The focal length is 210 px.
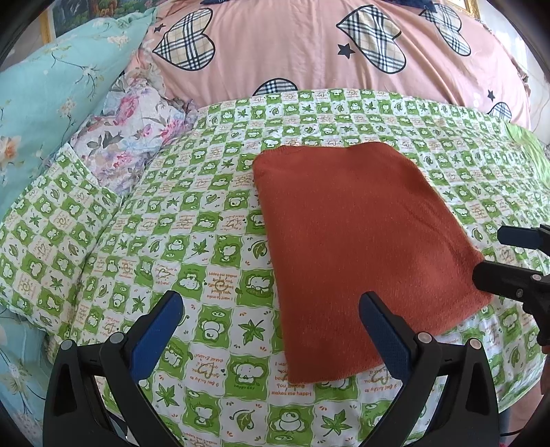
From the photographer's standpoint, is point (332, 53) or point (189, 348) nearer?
point (189, 348)

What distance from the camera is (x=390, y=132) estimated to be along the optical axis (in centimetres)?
37.3

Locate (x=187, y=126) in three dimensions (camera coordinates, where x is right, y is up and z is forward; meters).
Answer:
(-0.237, 0.303, 0.520)

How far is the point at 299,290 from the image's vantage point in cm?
18.5

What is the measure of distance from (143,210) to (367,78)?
1.988ft

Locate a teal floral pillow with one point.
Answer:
(52, 96)

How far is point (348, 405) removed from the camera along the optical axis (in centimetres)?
12.9

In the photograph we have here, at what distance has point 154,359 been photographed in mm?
68

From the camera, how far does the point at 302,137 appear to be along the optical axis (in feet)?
1.307

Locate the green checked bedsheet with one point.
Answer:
[193, 212]

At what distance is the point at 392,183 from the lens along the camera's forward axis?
0.809 feet

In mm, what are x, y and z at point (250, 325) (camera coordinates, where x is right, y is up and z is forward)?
(-20, -94, 199)

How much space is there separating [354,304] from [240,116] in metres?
0.495

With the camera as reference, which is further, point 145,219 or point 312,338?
point 145,219

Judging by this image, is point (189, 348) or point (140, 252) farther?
point (140, 252)

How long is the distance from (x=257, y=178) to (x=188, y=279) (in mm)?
168

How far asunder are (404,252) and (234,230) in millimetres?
208

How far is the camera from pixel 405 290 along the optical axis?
0.161 metres

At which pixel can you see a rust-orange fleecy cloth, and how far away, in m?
(361, 248), 0.197 m

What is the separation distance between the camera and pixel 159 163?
453mm
